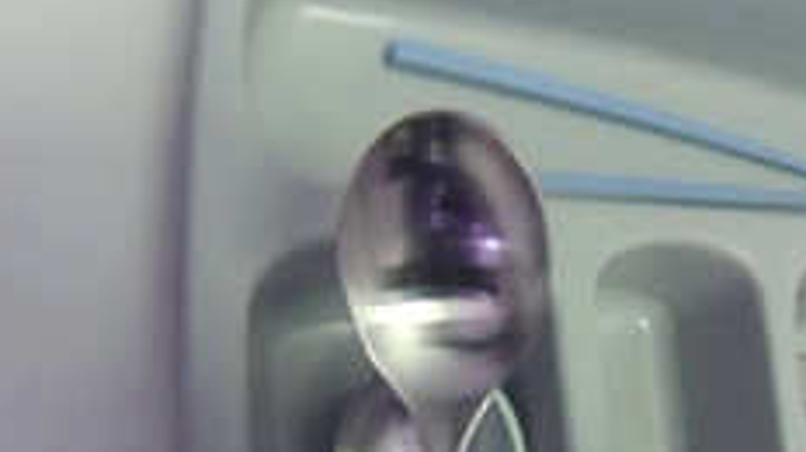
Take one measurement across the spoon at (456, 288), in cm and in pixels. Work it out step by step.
Physical size ≈ 2.9 cm
Edges: (362, 336), (542, 246)
Size in the image = √((542 - 362)² + (336 - 246)²) = 201 px
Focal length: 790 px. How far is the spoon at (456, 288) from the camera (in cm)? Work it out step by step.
Distance from the camera = focal length × physical size / size in the image = 790 × 2.9 / 201 = 11.4 cm
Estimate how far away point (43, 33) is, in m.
0.17
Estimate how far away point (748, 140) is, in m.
0.24
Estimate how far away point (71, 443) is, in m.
0.14
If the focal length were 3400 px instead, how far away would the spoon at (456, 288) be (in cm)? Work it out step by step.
Distance from the camera = focal length × physical size / size in the image = 3400 × 2.9 / 201 = 49.1 cm
